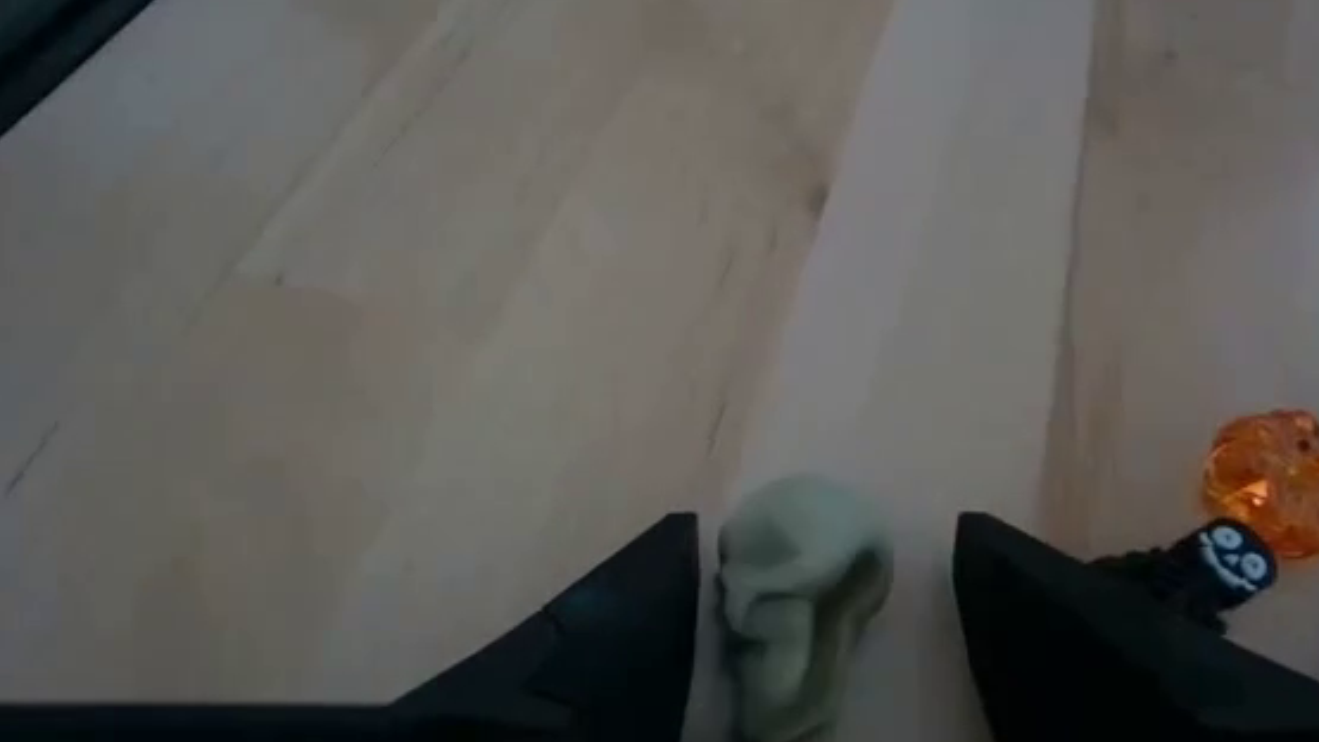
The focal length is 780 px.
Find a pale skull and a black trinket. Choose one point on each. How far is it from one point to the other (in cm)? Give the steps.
Pale skull: at (799, 605), depth ≈ 9.7 cm
Black trinket: at (1217, 567), depth ≈ 9.7 cm
Gap in the image plane ≈ 5.3 cm
Depth gap = 9.7 − 9.7 = 0.0 cm
Distance = √(gap in the image plane² + depth gap²) = √(5.3² + 0.0²) = 5.3 cm
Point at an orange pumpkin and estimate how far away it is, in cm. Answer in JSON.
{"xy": [1294, 479], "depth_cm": 10.8}
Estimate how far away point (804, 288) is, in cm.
12.4
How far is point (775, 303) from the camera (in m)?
0.123
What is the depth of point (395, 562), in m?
0.100
